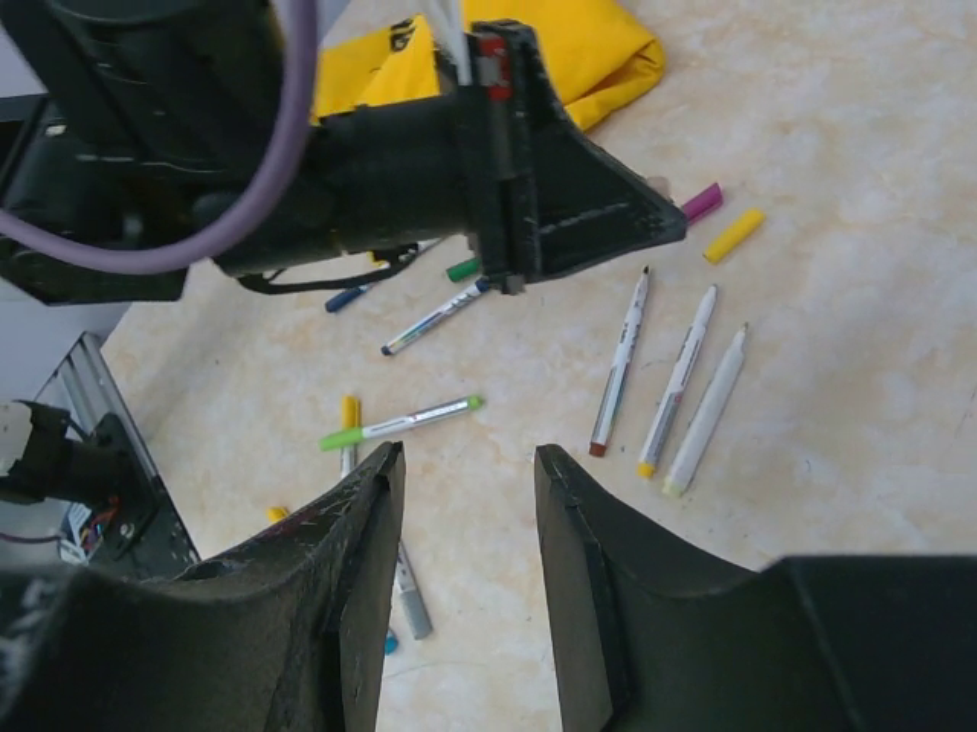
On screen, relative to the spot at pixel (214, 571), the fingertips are higher.
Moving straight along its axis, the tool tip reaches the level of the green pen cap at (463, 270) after 30.0 centimeters.
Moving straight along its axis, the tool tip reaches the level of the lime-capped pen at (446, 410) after 18.5 centimeters.
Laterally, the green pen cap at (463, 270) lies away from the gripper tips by 1.6 centimeters to the left.
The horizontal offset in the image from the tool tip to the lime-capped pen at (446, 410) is 2.7 centimeters to the left.
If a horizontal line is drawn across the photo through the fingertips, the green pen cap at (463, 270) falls above it.
